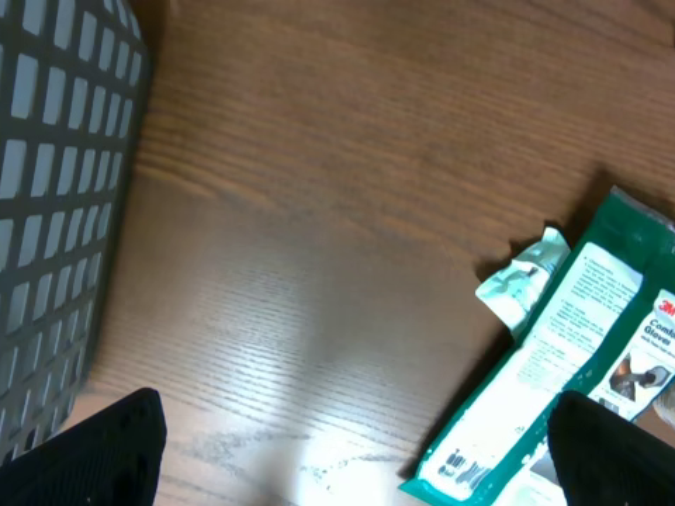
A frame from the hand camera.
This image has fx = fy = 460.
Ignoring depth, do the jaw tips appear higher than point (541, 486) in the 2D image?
Yes
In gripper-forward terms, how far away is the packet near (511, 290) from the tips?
240 millimeters
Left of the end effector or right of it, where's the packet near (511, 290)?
Right
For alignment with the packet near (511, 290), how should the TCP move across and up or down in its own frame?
Right: 125 millimeters and down: 112 millimeters
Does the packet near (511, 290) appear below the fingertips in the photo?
No
